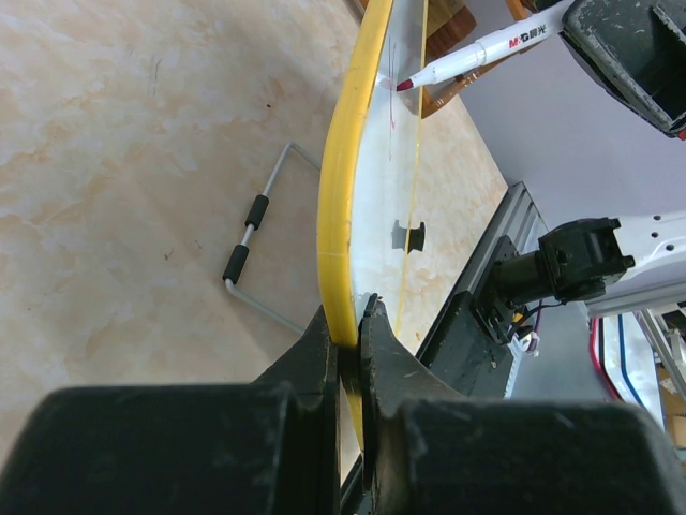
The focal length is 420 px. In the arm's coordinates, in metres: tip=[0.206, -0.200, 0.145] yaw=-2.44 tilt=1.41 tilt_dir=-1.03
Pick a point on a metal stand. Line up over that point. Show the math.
Metal stand: at (237, 262)
Where the gripper would land: (190, 370)
Error right in the picture: about 0.017 m
Error up in the picture: about 0.073 m
Picture right, in the arm's axes = (cos(yaw), sin(yaw)) = (cos(-2.44), sin(-2.44)) = (-0.764, -0.645)
Picture up, in the arm's axes = (-sin(yaw), cos(yaw)) = (0.645, -0.764)
Move = error right * picture right + error up * picture up = 0.017 * (-0.764, -0.645) + 0.073 * (0.645, -0.764) = (0.034, -0.067) m
Target = tip + move = (0.206, -0.200) + (0.034, -0.067) = (0.240, -0.267) m
Distance to move = sqrt(0.034^2 + (-0.067)^2) = 0.075 m
Lined up before moving (within 0.02 m)? 0.075 >= 0.02, so no
